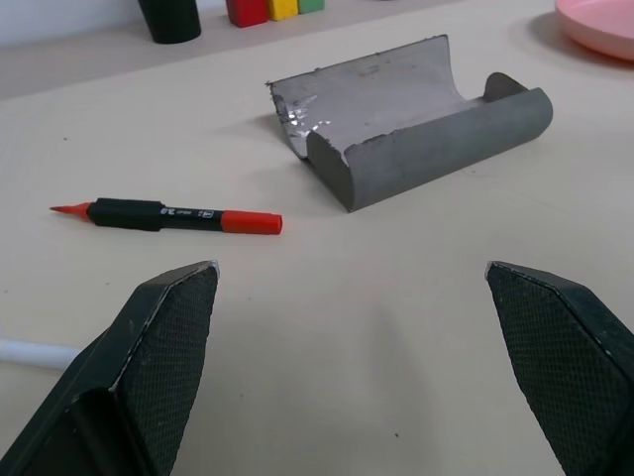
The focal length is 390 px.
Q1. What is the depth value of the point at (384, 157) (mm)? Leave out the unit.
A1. 205

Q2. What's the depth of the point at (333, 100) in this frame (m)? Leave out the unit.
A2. 0.278

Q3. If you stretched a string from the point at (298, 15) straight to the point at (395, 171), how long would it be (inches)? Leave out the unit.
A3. 15.3

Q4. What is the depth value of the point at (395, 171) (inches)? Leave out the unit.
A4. 8.3

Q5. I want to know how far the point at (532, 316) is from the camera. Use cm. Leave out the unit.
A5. 8.2

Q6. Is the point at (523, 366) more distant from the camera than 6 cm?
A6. Yes

